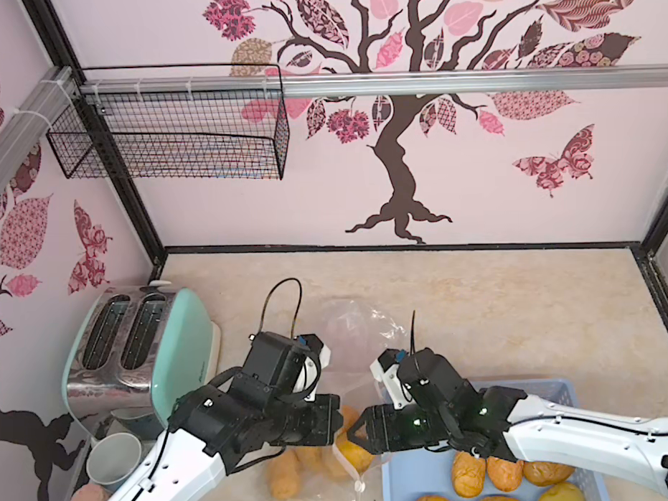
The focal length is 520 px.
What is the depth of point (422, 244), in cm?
126.4
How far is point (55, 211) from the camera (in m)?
0.876
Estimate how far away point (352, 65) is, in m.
0.943
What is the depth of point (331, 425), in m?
0.664
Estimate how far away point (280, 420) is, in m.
0.615
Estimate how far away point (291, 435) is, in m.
0.641
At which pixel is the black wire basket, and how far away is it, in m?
(229, 134), 0.802 m
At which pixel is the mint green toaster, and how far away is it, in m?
(133, 345), 0.850 m
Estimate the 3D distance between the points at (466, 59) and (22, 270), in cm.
82.2
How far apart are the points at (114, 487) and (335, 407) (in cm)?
39.4
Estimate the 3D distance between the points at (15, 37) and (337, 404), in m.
0.765
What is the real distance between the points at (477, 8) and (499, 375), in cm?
65.4
